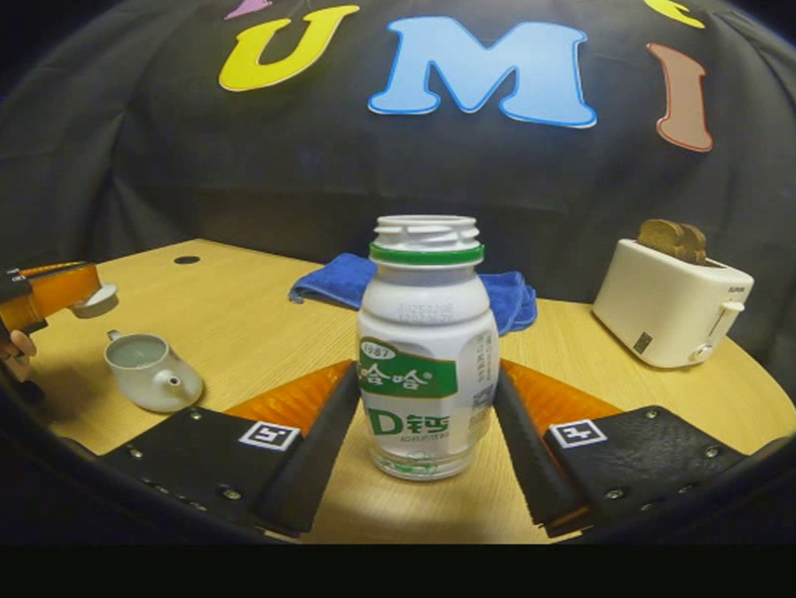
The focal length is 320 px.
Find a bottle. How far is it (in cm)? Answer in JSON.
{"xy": [426, 319], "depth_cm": 10.9}
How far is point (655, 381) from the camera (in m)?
0.262
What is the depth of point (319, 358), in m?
0.283
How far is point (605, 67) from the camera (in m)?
0.363
